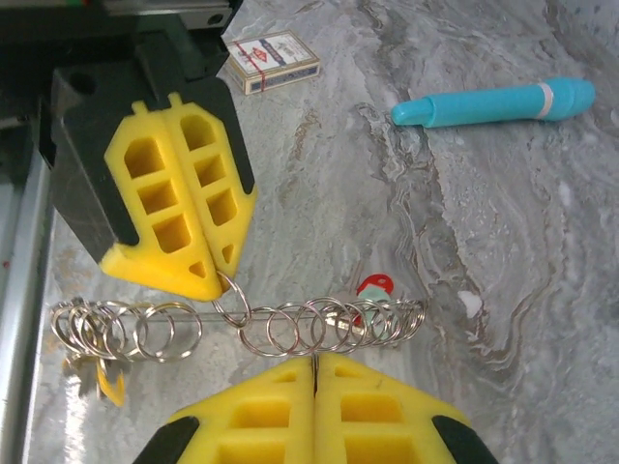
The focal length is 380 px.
| further back: the yellow tag near (x=112, y=388) or the red tag near (x=374, y=286) | The red tag |
| more distant: the surface at (x=26, y=159) or the surface at (x=430, y=160) | The surface at (x=430, y=160) |
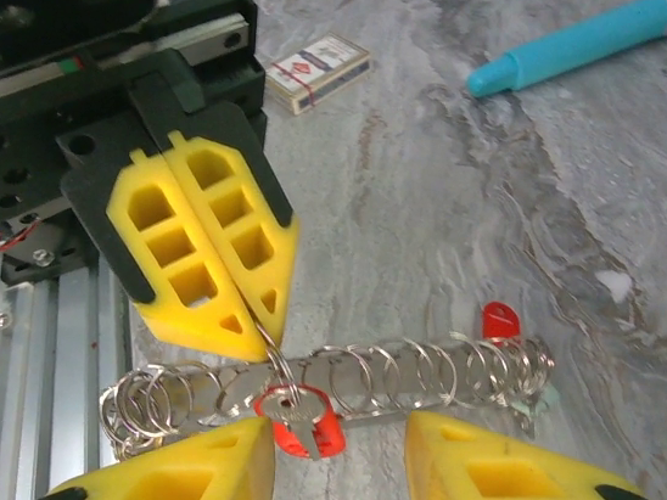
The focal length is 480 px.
| further back: the surface at (x=575, y=20) or the marbled grey tabletop near (x=455, y=208) | The surface at (x=575, y=20) |
| more distant: the surface at (x=107, y=177) or the surface at (x=69, y=370) | The surface at (x=69, y=370) |
